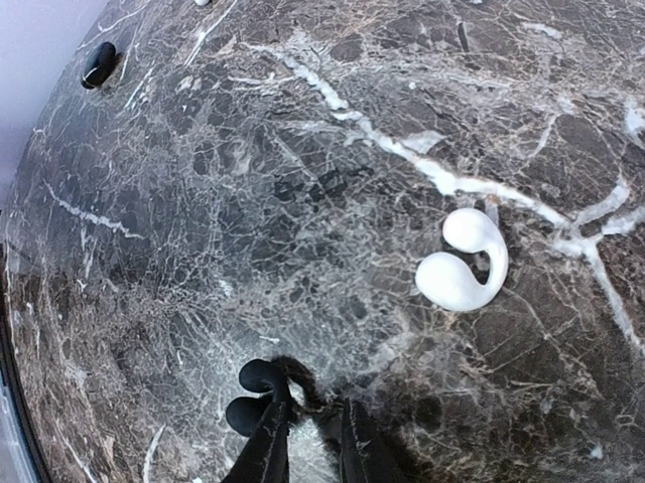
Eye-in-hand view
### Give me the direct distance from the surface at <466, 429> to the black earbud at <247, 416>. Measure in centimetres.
6.8 cm

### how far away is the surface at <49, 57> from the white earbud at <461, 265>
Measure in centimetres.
72.5 cm

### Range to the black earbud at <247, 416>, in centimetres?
10.3 cm

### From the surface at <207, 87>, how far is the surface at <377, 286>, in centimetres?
14.6 cm

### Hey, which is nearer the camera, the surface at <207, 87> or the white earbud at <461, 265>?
The white earbud at <461, 265>

